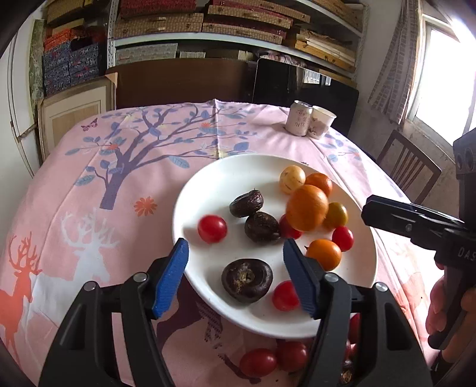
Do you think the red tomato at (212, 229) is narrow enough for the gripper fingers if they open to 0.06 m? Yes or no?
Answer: Yes.
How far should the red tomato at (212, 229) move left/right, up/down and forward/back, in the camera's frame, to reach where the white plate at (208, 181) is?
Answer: 0.012 m to the left / 0.051 m up / 0.055 m forward.
